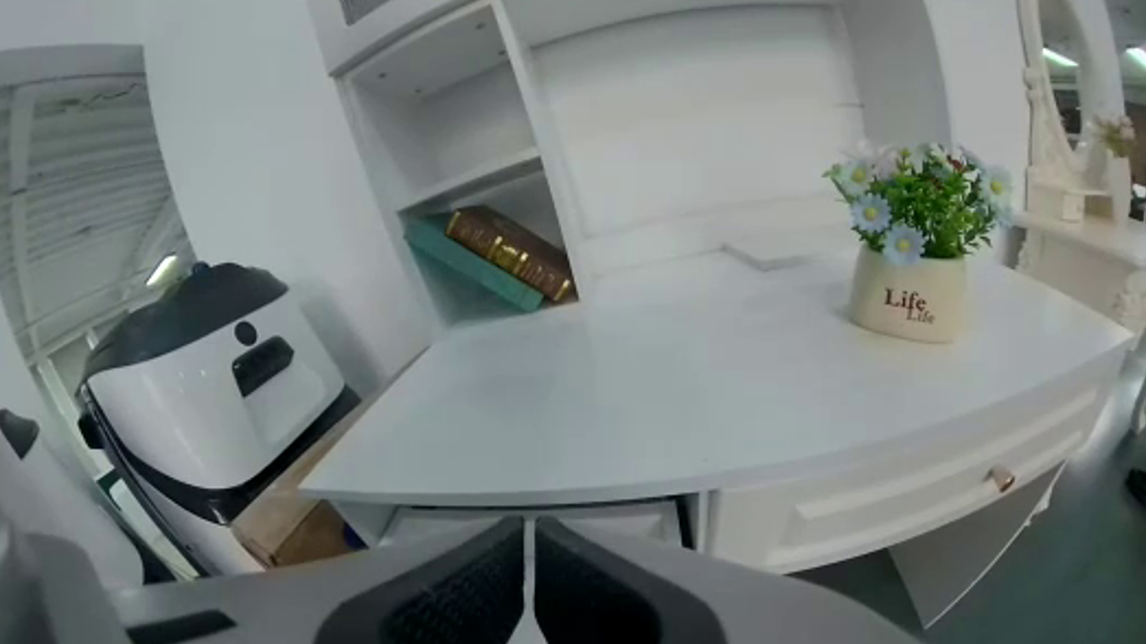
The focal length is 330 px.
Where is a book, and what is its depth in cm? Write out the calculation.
Position in the image: (505, 244)
Opposite edges: (456, 212), (573, 286)
Apparent size = √((573 − 456)² + (286 − 212)²) = 138 px
Actual size ≈ 21.8 cm
Depth = focal length × actual size ÷ apparent size = 330 × 21.8 ÷ 138 = 52.1 cm
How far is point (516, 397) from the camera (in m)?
0.336
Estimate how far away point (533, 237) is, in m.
0.592
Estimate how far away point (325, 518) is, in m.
0.406
